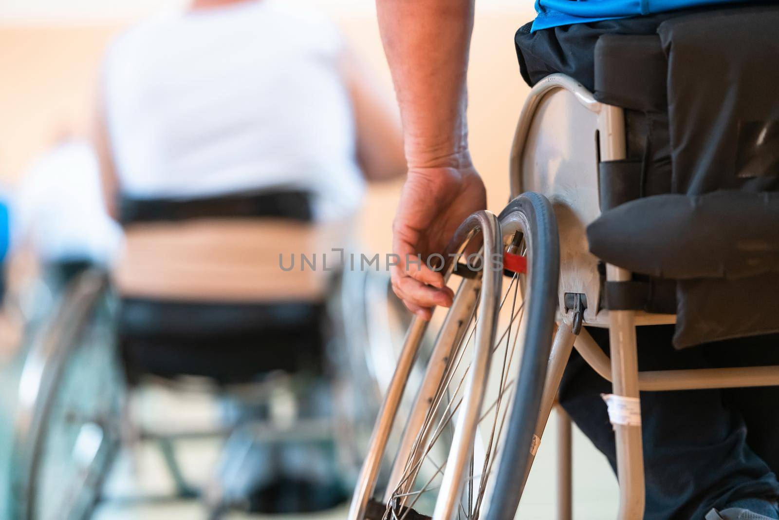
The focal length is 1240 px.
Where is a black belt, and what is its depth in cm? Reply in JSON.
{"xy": [219, 206], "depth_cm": 229.4}
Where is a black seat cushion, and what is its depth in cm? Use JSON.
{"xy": [220, 339], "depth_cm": 234.4}
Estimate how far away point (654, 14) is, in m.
1.212
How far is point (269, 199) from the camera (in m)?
2.292
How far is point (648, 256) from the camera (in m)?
1.153
